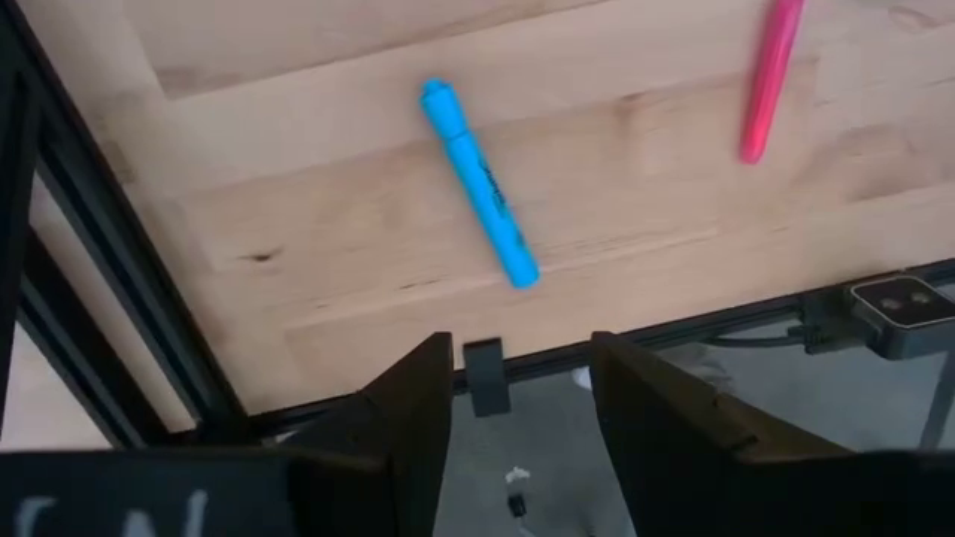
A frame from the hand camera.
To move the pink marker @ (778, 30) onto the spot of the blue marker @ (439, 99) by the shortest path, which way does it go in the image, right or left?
Left.
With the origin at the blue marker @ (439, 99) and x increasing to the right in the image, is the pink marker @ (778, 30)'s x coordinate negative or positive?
Positive.
